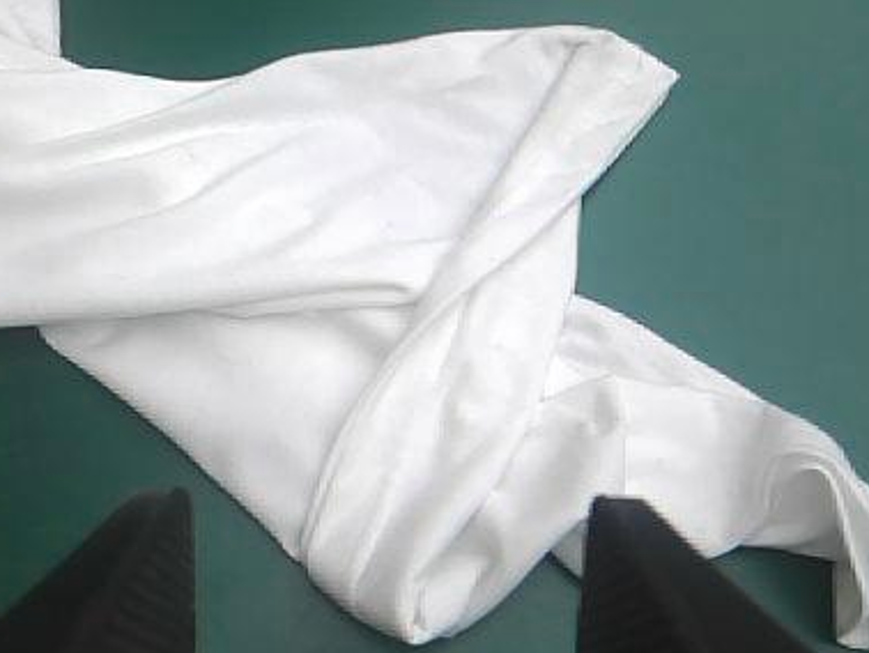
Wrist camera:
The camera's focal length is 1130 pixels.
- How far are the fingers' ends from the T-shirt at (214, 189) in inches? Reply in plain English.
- Distance is 11.7 inches.
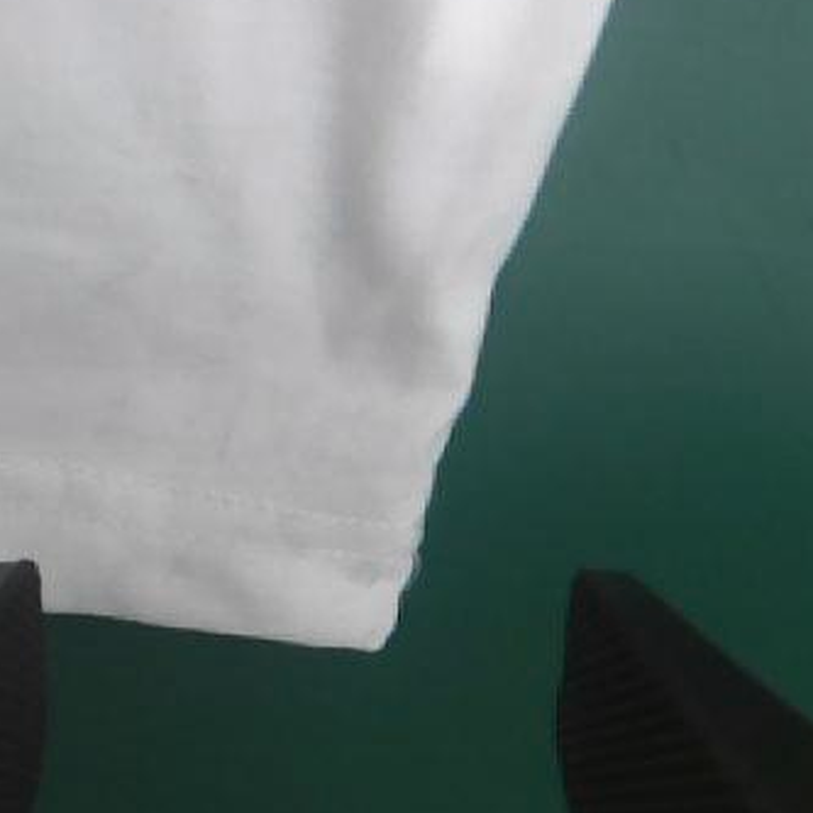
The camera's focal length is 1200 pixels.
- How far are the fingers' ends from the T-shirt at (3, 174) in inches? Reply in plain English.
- Distance is 2.8 inches.
